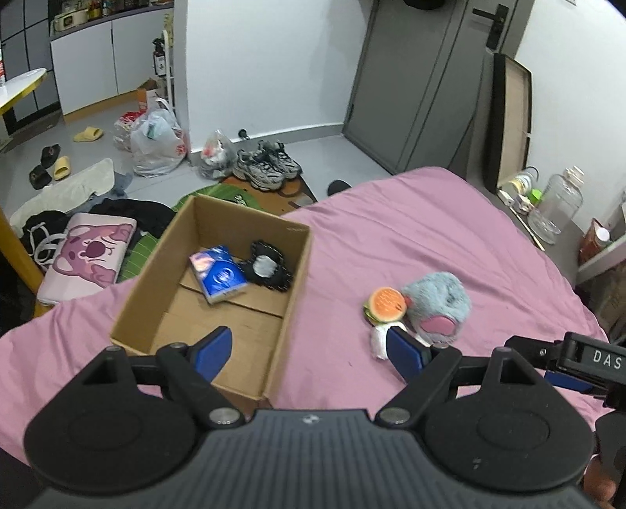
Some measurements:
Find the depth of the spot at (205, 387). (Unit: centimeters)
7
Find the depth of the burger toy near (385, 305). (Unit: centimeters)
33
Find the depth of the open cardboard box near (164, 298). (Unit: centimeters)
29
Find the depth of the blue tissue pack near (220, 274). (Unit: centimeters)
32
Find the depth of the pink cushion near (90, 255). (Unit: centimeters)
69
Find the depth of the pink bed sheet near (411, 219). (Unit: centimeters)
46
